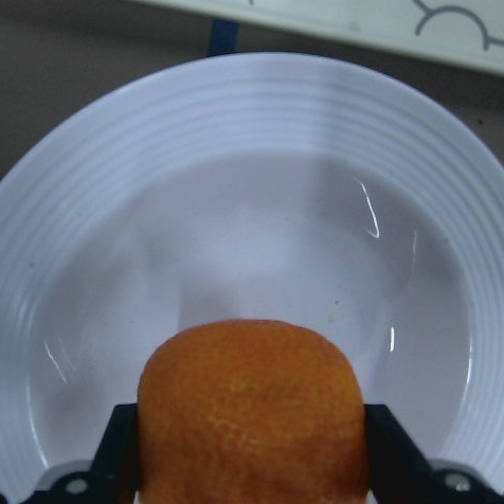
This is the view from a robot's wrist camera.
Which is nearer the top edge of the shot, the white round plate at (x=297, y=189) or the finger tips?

the white round plate at (x=297, y=189)

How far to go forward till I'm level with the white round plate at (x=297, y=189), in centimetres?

2.0 centimetres

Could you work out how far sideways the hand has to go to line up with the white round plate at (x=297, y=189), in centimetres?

1.8 centimetres to the right

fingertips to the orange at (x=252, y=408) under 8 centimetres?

yes

